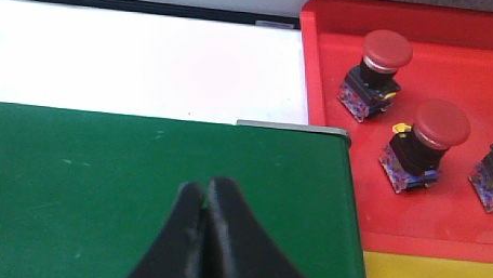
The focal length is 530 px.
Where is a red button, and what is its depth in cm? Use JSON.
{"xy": [441, 124], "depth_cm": 36.2}
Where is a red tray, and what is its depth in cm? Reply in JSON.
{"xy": [484, 62], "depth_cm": 51.3}
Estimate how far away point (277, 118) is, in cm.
45.7
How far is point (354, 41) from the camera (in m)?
0.519
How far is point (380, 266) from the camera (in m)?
0.353
